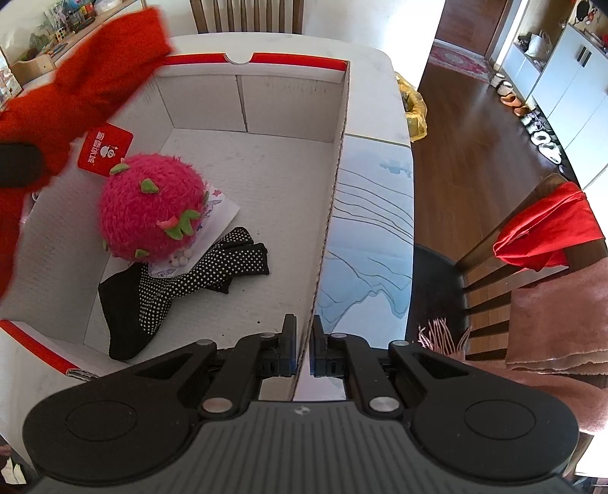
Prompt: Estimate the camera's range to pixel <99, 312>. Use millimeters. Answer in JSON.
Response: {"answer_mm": 207}

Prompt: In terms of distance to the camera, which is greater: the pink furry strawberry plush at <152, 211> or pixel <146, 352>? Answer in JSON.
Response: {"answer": "pixel <146, 352>"}

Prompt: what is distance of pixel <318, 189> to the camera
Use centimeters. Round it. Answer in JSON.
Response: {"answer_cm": 26}

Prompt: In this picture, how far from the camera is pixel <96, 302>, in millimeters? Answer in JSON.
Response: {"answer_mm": 210}

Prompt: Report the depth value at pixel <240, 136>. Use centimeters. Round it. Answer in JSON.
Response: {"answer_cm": 27}

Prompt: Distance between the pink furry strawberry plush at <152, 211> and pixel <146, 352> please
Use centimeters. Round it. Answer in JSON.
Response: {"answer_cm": 12}

